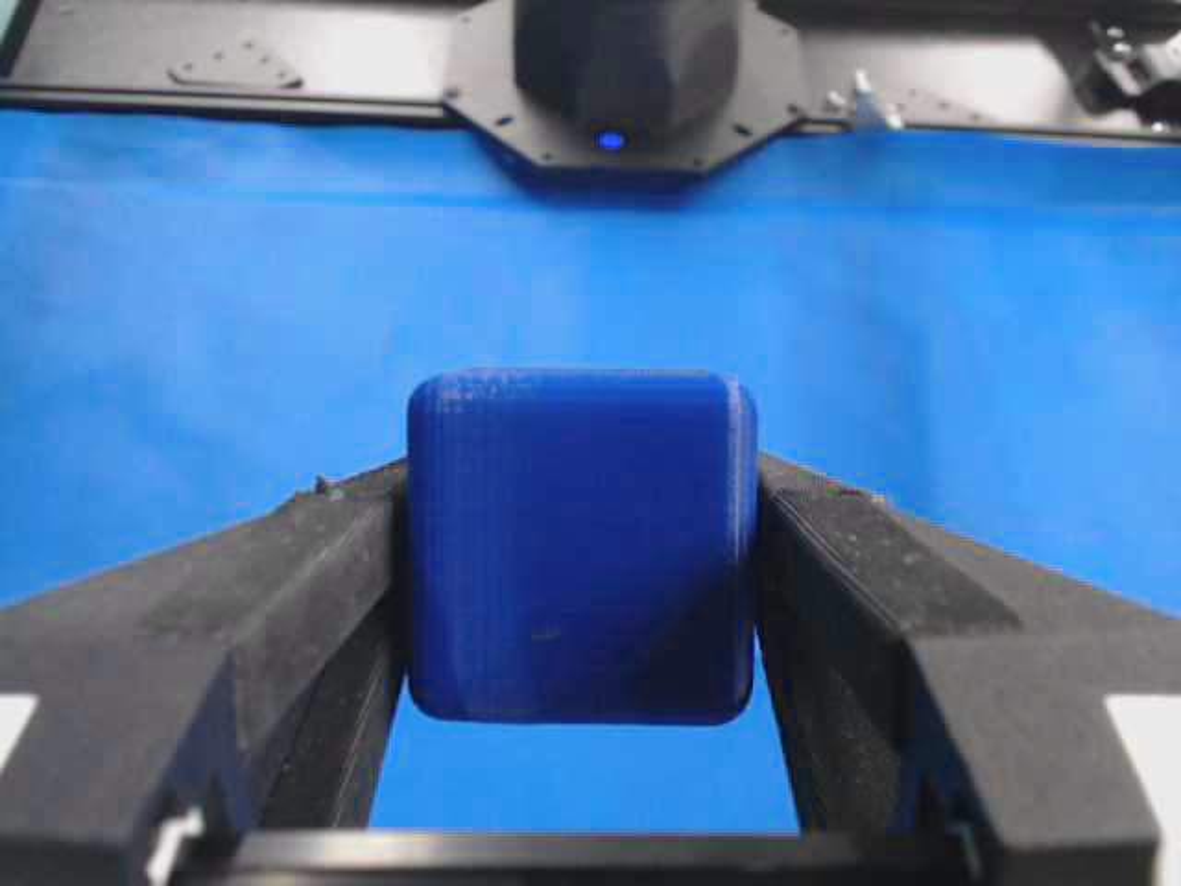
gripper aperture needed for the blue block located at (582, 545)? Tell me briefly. Best guess: 4.2cm.
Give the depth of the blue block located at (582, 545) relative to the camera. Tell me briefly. About 14.0cm.
